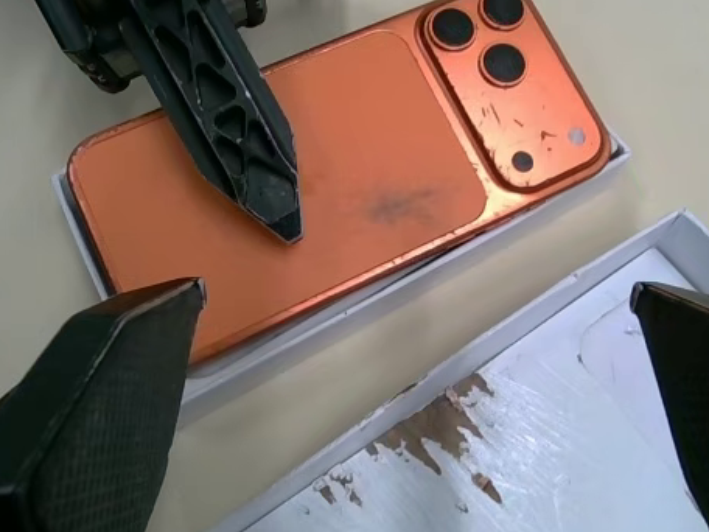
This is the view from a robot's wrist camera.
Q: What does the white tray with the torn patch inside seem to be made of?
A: Cardboard or paperboard
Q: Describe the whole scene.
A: An orange phone lies face down in a shallow white box on a pale surface, with a black, ribbed robotic finger reaching over it. Another white box part sits at the lower right, its inner surface torn to show brown underneath. Dark gripper fingers come in from the left and right edges.
Q: what depth is pixel 642,201 at
I need it in centimetres.
A: 22.8 cm
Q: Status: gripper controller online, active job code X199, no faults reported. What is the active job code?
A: The active job code is X199.
Q: What distance separates the lid at 554,497 from the camera, in centimetres?
A: 17.1 cm
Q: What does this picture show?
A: A black robotic finger extends over an orange phone in a white box, next to another worn white box part.
Q: Tell me the distance from the camera to the white box at 352,319. I need it in centimetres.
A: 19.2 cm
